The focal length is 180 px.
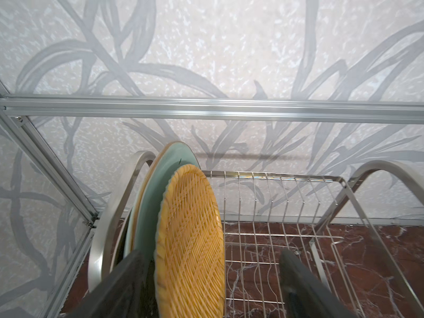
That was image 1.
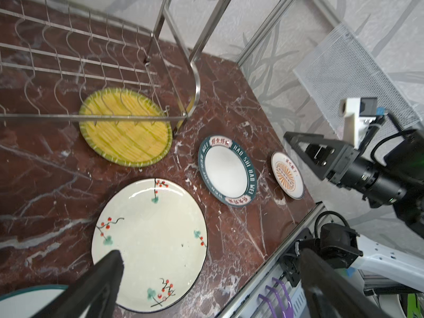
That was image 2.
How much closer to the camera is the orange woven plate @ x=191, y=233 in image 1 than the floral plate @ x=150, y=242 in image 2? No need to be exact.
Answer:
11 cm
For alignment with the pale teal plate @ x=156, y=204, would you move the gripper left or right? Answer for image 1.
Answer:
Left
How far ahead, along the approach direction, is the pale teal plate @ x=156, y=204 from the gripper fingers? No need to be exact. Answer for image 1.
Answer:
Approx. 5 cm
